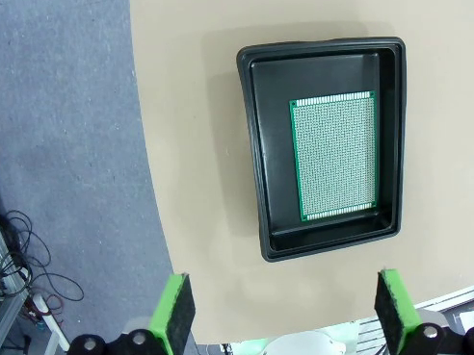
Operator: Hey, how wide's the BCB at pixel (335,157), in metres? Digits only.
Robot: 0.080
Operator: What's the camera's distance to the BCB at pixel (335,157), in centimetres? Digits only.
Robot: 32.2
